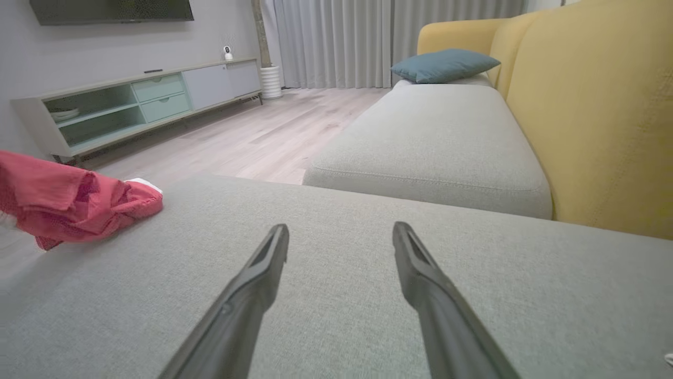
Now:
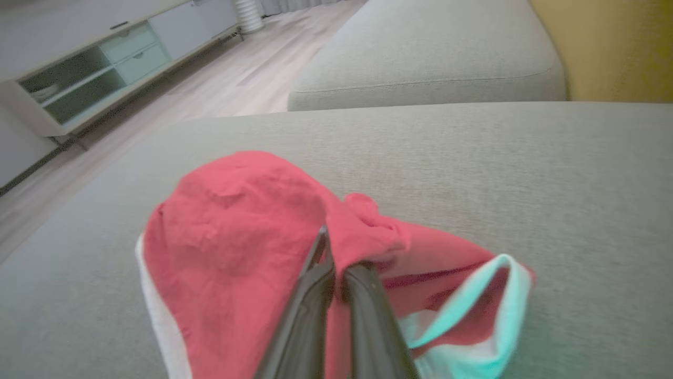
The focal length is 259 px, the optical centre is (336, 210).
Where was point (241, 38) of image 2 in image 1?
[260, 102]
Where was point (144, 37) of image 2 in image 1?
[174, 85]
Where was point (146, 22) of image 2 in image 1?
[179, 73]
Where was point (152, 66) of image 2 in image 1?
[174, 111]
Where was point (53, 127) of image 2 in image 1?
[62, 147]
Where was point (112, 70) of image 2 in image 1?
[136, 108]
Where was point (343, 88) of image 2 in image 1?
[359, 173]
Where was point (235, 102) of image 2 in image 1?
[245, 157]
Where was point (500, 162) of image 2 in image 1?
[508, 275]
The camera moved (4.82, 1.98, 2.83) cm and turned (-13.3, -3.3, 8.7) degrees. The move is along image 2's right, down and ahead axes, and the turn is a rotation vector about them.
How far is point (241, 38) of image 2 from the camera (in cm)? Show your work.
Match in image 1: (260, 102)
Lens distortion: small
Without the rotation = (260, 102) rotated by (13.3, 3.3, -8.7) degrees = (245, 39)
Shift in x = 245 - 241 = 4 px, too small to triangulate
Depth ≈ 285.4 cm
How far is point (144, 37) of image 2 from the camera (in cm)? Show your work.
Match in image 1: (174, 85)
Lens distortion: too large to triangulate
Depth ≈ 186.5 cm
